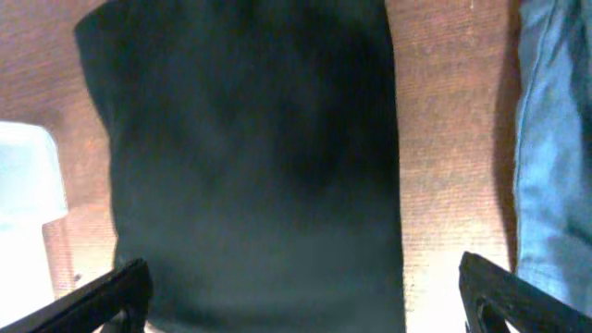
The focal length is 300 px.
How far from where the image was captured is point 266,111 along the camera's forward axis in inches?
6.24

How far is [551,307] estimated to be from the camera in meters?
0.062

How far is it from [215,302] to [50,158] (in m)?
0.164

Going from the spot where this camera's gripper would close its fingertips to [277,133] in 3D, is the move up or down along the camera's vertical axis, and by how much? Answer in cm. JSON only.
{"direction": "up", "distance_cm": 5.1}

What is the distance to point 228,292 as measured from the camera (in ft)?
0.567

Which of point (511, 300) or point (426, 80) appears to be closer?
point (511, 300)

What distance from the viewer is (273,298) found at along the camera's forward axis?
167 millimetres

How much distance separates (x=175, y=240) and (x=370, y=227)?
0.113 metres

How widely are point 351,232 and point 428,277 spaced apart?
50 mm

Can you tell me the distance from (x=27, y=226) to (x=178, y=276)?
146mm

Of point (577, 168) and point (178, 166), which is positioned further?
point (178, 166)

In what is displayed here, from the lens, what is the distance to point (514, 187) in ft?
0.441

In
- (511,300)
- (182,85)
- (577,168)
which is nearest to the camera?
(511,300)

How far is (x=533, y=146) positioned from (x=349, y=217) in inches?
3.42

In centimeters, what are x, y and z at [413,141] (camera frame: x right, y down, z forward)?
(6.2, -1.2, 15.4)

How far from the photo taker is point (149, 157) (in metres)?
0.178

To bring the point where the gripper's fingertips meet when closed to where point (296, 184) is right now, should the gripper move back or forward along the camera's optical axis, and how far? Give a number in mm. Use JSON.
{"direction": "forward", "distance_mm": 62}

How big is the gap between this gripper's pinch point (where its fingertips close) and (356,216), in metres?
0.065

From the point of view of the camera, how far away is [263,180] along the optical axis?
0.161 meters

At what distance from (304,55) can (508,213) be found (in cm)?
12.7

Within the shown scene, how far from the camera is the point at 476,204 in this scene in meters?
0.149

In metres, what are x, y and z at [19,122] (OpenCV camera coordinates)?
(-0.207, -0.032, 0.225)

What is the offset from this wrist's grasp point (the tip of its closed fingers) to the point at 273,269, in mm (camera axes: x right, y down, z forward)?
(-11, 22, 69)

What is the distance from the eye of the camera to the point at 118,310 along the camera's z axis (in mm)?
79

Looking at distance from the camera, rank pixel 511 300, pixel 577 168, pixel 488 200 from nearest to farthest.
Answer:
pixel 511 300 → pixel 577 168 → pixel 488 200

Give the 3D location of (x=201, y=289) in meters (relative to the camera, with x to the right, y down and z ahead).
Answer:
(-0.054, 0.074, 0.177)
